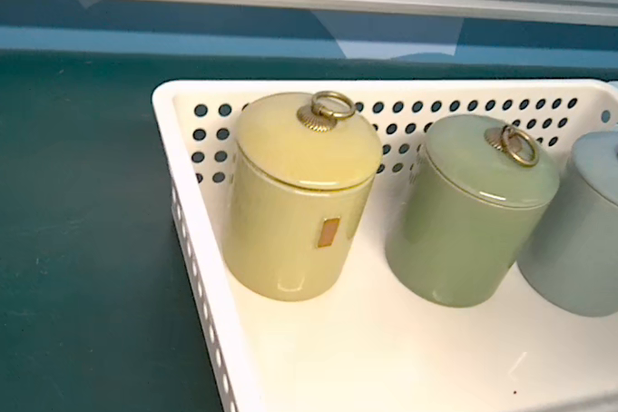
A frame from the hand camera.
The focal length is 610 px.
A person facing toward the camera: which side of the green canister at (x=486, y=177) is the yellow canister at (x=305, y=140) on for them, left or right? Right
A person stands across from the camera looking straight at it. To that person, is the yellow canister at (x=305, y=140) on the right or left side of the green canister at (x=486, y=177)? Right
